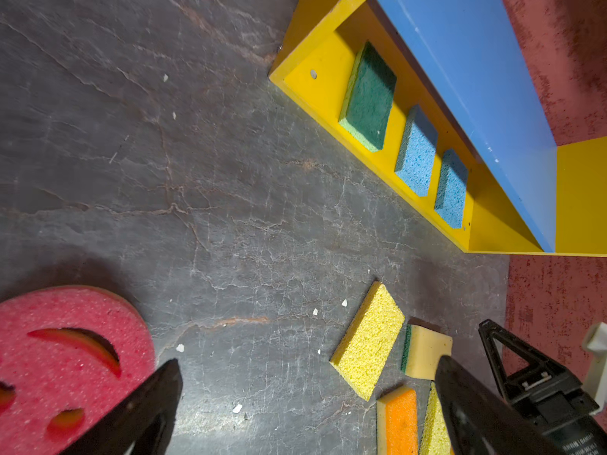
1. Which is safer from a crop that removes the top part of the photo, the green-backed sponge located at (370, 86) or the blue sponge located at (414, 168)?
The blue sponge
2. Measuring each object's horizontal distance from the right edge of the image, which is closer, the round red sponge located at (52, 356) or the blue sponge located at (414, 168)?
The blue sponge
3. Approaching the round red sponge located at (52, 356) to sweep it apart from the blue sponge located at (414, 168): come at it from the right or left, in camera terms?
Right
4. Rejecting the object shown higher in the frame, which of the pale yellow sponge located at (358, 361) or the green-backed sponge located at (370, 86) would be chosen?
The pale yellow sponge
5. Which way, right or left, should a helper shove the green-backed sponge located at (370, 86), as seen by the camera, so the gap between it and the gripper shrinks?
Left
